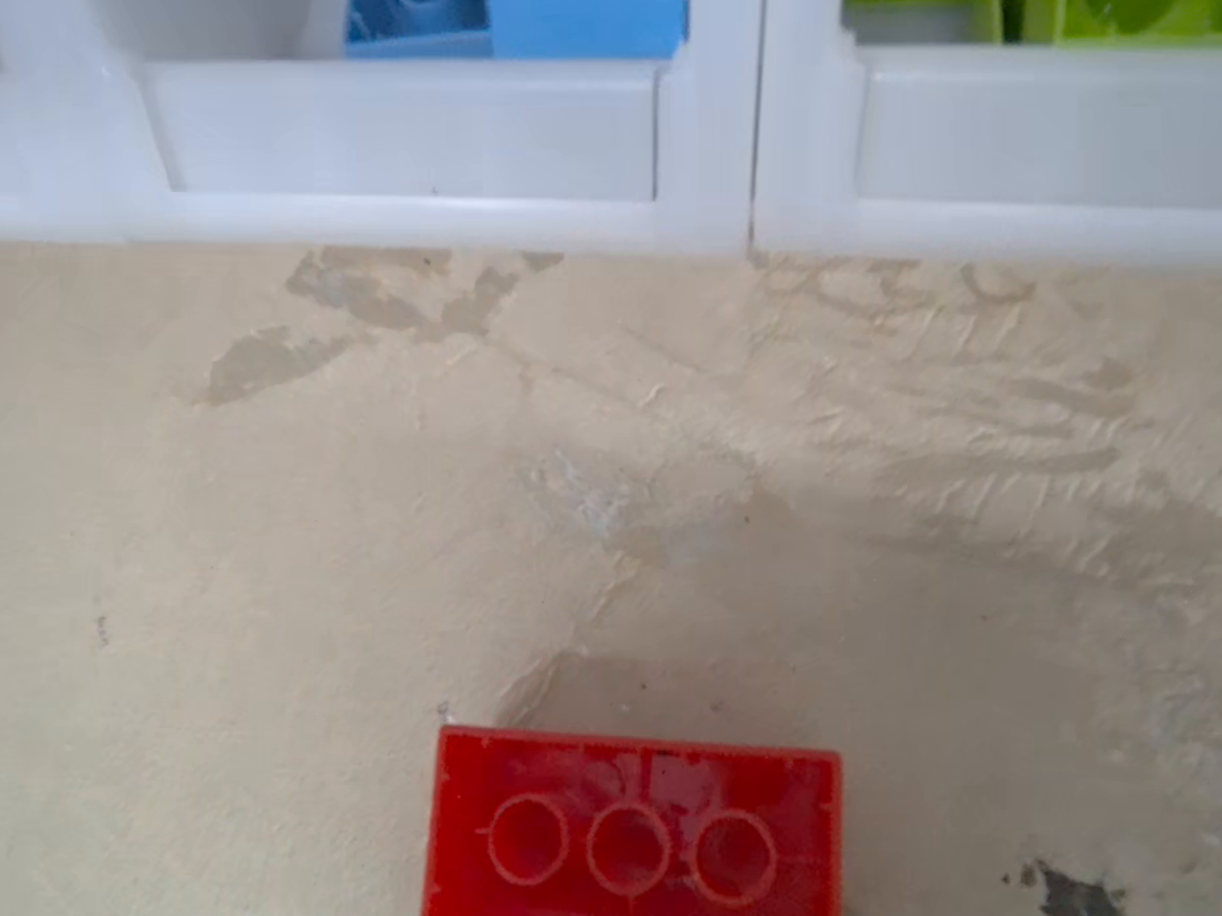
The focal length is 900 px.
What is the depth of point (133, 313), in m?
0.203
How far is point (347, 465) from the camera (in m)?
0.185
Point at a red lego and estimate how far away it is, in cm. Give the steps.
Position in the image: (624, 851)
Edges: (430, 836), (838, 872)
Apparent span = sqrt((838 - 430)^2 + (872 - 836)^2) = 410 px
Actual span ≈ 6.3 cm
Depth = focal length * actual span / apparent span = 900 * 6.3 / 410 = 13.8 cm
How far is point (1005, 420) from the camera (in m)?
0.164
